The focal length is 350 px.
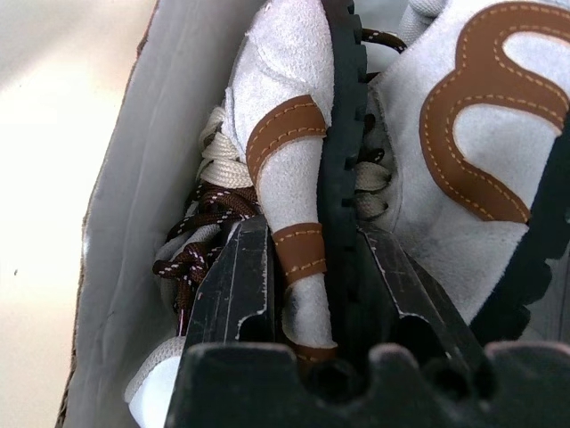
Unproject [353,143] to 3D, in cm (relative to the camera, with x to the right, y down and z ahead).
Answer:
(1.8, -1.7, 8.8)

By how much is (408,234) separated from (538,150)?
3.6cm

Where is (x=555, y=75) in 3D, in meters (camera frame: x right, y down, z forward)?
(0.065, -0.033, 0.084)

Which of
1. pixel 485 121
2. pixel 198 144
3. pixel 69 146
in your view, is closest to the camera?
pixel 485 121

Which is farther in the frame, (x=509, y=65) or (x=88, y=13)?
(x=88, y=13)

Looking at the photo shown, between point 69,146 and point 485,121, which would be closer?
point 485,121

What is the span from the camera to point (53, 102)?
0.180 metres

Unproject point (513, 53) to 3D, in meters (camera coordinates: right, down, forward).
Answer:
(0.057, -0.040, 0.087)

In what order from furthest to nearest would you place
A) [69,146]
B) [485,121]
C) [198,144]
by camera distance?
[69,146] > [198,144] > [485,121]

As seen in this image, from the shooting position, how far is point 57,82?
18.1 centimetres

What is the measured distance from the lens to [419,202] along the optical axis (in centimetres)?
9.5

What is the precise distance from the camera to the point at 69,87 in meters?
0.180

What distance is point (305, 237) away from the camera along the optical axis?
7.8 cm

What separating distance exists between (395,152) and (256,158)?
1.62 inches

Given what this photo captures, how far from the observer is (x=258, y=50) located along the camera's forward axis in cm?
9.5

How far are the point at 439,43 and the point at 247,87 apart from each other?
0.054 meters

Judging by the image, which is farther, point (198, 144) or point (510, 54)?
point (198, 144)

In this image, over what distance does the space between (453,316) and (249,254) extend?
0.133ft

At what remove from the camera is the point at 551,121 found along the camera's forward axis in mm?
82

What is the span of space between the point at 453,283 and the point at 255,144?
0.061 meters

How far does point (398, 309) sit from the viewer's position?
0.209 feet

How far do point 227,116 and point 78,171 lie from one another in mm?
109

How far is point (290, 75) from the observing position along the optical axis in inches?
3.49
